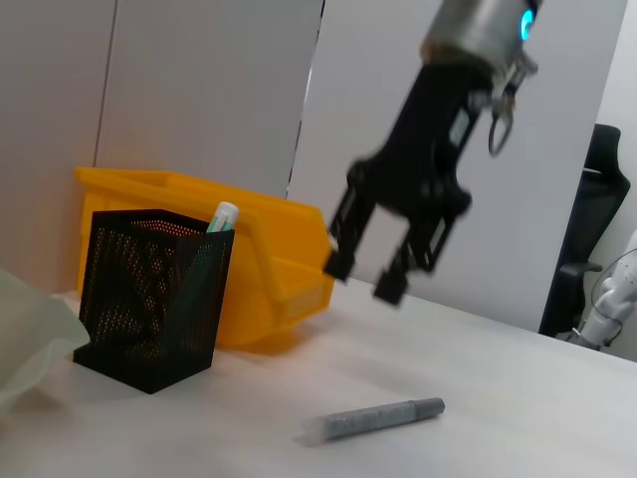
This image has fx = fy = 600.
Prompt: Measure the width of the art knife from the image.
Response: 0.016 m

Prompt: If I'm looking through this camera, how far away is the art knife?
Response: 0.415 m

